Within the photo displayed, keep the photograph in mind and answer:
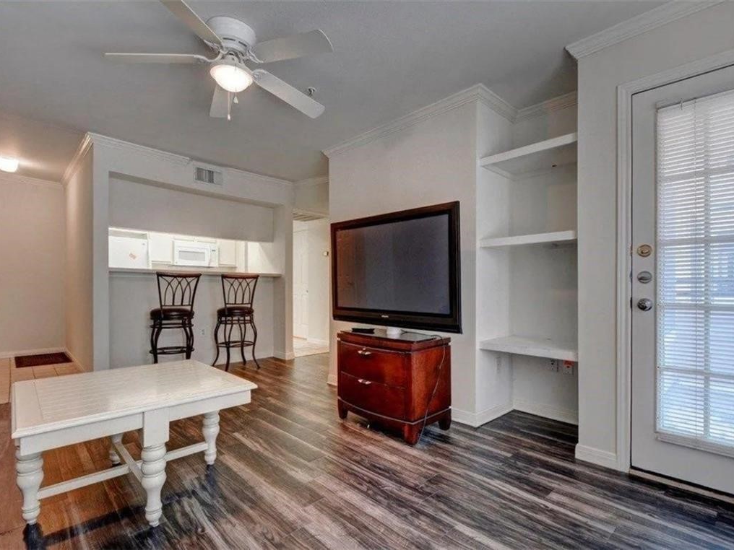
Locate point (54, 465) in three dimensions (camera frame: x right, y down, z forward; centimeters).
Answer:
(-183, 112, 214)

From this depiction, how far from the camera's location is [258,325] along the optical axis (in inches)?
208

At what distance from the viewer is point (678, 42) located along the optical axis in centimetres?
194

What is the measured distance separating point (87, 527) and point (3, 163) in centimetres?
435

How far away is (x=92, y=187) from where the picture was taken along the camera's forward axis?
3.62 metres

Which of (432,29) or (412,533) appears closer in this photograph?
(412,533)

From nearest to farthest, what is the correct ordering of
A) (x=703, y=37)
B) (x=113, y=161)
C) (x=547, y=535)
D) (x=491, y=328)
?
(x=547, y=535) < (x=703, y=37) < (x=491, y=328) < (x=113, y=161)

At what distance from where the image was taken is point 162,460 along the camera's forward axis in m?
1.62

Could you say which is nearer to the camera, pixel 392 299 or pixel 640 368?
pixel 640 368

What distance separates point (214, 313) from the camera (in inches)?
190

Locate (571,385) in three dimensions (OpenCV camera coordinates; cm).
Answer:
(158, 85, 282)

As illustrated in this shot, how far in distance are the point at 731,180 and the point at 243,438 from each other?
3.17m

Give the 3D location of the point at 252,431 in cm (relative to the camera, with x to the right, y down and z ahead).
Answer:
(-83, 114, 265)

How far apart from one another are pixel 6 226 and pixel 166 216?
8.69 feet

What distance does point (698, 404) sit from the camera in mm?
1852

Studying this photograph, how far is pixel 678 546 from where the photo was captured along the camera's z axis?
1.49 metres

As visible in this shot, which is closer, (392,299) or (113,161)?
(392,299)

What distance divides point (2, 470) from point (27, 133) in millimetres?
3096

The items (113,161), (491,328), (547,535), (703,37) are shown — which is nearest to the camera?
(547,535)

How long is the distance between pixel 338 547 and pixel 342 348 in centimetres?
150

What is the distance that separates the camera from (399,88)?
2.72 m

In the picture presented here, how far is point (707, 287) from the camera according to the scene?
1840mm

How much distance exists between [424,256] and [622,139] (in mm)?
1400
